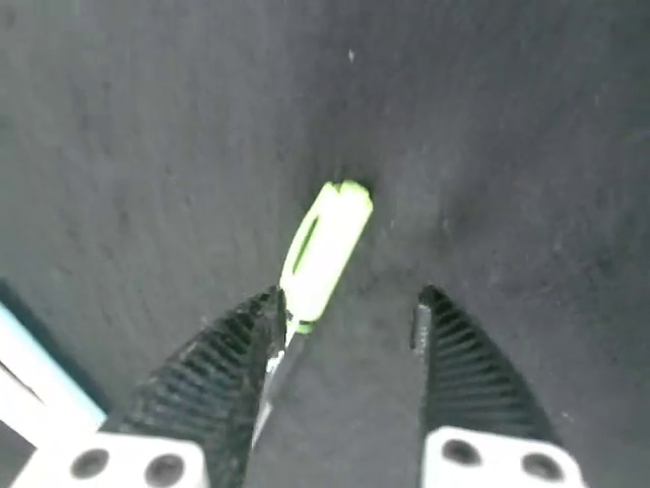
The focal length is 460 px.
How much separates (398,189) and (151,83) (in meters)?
0.072

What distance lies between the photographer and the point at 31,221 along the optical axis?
0.458 feet

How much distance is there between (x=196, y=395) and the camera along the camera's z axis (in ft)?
0.301

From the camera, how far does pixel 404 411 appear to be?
16.8cm

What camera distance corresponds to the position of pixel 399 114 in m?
0.121

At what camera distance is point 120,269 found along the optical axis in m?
0.146

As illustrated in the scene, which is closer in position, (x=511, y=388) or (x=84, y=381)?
(x=511, y=388)

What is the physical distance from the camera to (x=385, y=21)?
112 mm

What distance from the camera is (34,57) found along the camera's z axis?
4.64 inches

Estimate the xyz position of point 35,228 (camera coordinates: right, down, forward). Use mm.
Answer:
(-92, -5, 141)

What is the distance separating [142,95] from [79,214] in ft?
0.141

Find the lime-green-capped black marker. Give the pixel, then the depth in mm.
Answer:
(327, 243), 129 mm

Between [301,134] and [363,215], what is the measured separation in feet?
0.091

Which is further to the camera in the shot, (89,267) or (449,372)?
(89,267)

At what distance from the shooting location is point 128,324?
0.156 m

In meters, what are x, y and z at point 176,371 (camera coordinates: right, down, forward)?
(-0.034, 0.027, 0.098)

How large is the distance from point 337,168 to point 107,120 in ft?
0.210
